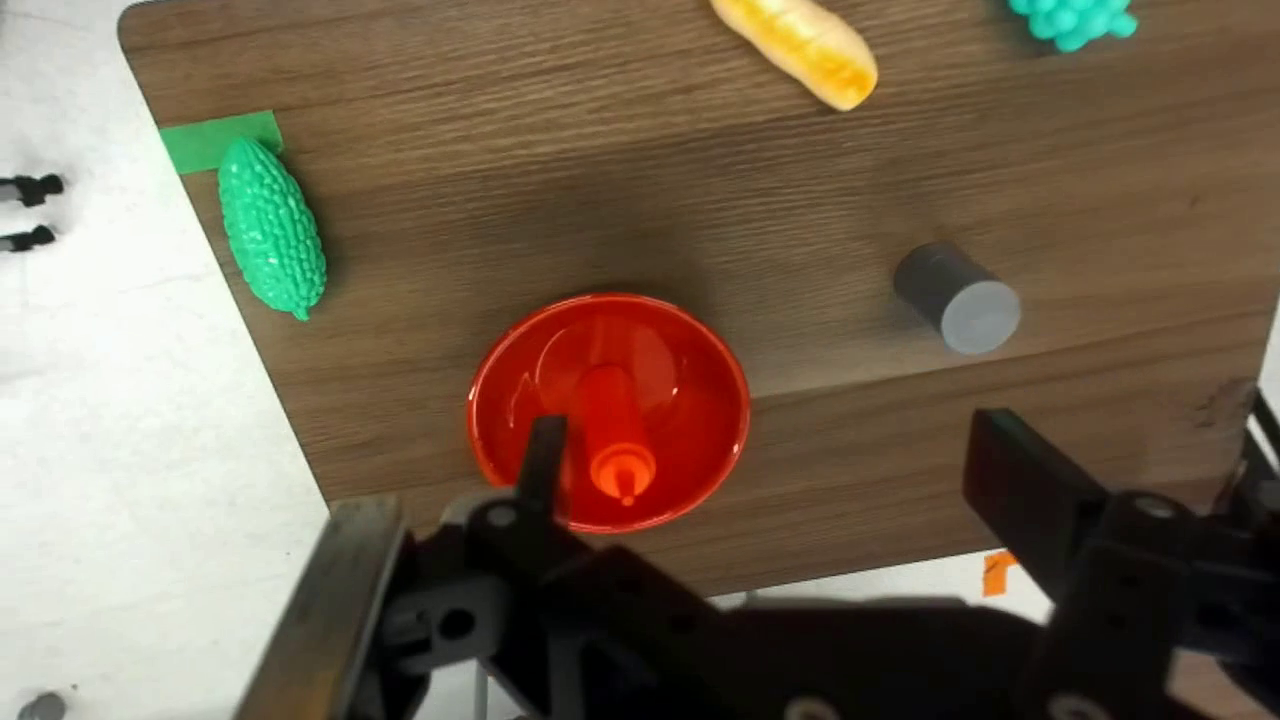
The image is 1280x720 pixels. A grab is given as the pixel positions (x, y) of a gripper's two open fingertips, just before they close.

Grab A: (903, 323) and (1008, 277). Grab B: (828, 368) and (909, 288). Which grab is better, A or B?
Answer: A

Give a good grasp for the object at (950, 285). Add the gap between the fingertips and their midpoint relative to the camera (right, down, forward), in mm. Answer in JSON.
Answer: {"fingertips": [[911, 336], [996, 252]], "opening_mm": 63, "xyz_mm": [173, -37, 408]}

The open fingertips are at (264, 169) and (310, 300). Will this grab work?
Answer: No

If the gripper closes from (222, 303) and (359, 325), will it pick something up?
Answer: No

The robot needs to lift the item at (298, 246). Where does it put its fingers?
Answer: [[212, 235], [359, 214]]

